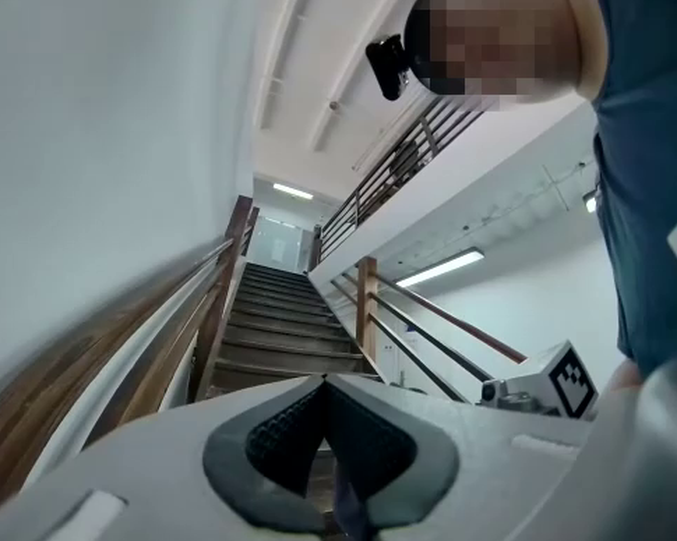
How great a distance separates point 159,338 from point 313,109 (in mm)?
5214

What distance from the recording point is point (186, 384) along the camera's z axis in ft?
3.608

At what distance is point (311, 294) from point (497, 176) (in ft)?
8.295

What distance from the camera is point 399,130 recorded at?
4010mm

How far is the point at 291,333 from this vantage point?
5.811 ft

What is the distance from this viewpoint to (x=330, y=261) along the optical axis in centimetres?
301.1

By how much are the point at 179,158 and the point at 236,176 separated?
42.39 inches

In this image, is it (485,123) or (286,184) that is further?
(286,184)

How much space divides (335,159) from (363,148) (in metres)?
0.790

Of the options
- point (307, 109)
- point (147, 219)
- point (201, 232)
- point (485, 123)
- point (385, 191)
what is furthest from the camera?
point (307, 109)

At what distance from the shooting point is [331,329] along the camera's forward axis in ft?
7.006

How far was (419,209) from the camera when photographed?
1588mm

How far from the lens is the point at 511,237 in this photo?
1940 mm

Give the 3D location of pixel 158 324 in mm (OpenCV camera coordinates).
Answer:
(-603, 180, 561)

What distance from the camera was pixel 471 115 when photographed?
4.881 ft

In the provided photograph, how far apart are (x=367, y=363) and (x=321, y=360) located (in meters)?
0.392

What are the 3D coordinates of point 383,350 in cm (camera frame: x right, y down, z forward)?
(75.2, 133.9, 335.6)

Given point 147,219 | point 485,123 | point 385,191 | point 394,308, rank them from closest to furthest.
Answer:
point 147,219, point 485,123, point 394,308, point 385,191

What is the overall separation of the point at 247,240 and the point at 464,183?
3342mm

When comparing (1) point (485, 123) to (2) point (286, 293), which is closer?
(1) point (485, 123)

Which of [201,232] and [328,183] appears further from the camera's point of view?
[328,183]

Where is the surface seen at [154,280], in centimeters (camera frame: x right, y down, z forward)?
(-53.6, 2.9, 49.3)

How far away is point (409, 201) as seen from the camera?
171.2 centimetres
